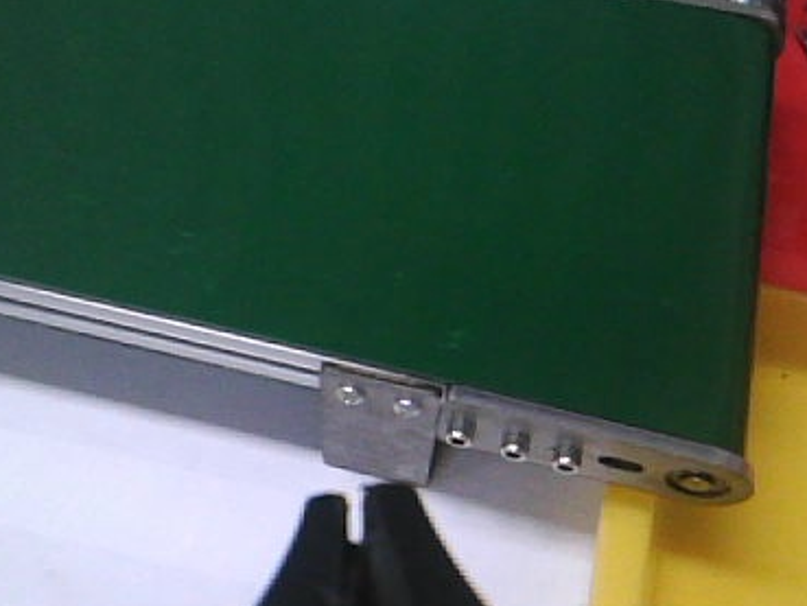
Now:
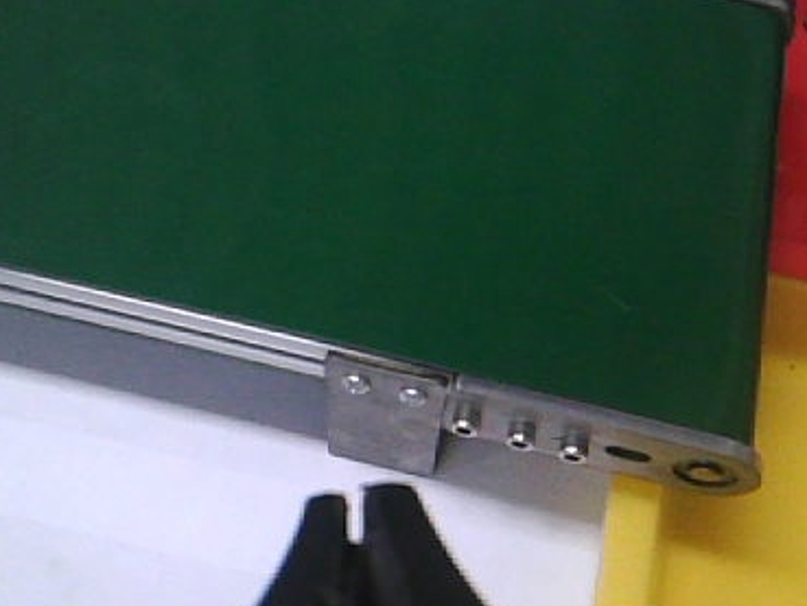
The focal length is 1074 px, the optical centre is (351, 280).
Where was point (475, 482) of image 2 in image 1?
[469, 492]
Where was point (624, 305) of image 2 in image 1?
[617, 315]
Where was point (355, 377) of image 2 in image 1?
[349, 388]
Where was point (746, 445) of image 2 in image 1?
[738, 455]
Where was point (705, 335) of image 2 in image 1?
[697, 346]
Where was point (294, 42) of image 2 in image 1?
[289, 55]
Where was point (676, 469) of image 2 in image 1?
[669, 479]
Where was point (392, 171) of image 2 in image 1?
[386, 183]
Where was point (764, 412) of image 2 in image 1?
[756, 422]
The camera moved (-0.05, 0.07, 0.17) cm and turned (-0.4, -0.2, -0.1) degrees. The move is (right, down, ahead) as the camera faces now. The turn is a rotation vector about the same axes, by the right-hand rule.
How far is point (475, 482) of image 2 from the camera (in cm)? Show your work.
Same point in image 1: (469, 492)
Lens distortion: small
Corrected for the turn = (469, 492) rotated by (0.4, 0.2, 0.1) degrees = (472, 485)
Disparity in x = 472 - 475 = -3 px, too small to triangulate
Depth by eye ≈ 33.9 cm
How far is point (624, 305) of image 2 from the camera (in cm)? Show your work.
Same point in image 1: (617, 315)
Lens distortion: small
Corrected for the turn = (617, 315) rotated by (0.4, 0.2, 0.1) degrees = (621, 308)
Disparity in x = 621 - 624 = -3 px, too small to triangulate
Depth by eye ≈ 28.9 cm
